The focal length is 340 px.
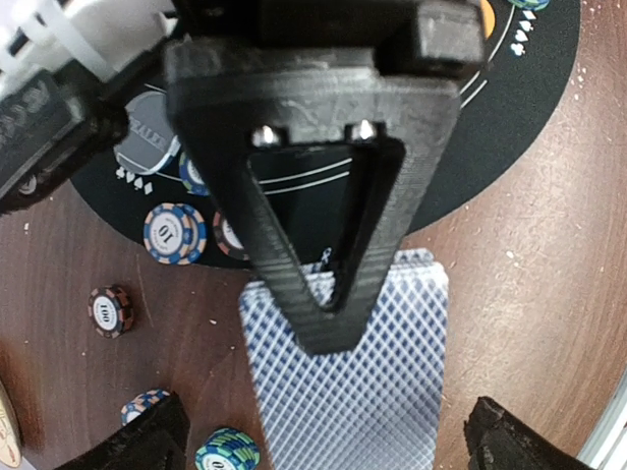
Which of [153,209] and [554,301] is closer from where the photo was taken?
[554,301]

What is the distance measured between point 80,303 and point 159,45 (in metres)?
0.26

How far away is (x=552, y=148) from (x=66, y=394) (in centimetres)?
46.0

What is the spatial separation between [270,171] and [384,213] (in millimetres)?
134

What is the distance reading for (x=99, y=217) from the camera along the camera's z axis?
23.8cm

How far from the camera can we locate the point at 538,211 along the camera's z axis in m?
0.17

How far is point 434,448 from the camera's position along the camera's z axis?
0.341 feet

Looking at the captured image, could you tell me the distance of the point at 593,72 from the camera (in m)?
0.16

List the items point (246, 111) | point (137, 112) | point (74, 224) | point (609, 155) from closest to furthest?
1. point (246, 111)
2. point (609, 155)
3. point (137, 112)
4. point (74, 224)

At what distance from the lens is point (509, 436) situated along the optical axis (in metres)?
0.07

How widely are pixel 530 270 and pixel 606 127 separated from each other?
0.11 metres

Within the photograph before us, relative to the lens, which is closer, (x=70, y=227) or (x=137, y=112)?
(x=137, y=112)

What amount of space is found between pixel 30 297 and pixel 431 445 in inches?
14.69

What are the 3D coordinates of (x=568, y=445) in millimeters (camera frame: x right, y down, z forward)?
(184, 151, 167)

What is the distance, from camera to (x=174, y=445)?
83 millimetres

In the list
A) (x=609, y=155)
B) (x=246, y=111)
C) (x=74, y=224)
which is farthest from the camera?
(x=74, y=224)

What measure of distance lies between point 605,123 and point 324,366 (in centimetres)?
22.6

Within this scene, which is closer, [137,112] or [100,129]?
[100,129]

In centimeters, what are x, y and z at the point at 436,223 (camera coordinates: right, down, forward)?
(7.0, -0.7, 18.7)

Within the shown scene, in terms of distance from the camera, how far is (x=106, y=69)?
0.244 ft

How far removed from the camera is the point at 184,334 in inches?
8.81

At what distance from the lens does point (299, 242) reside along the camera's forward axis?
7.91 inches

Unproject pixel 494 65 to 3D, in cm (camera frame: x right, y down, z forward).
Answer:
(11.0, -10.5, 17.3)
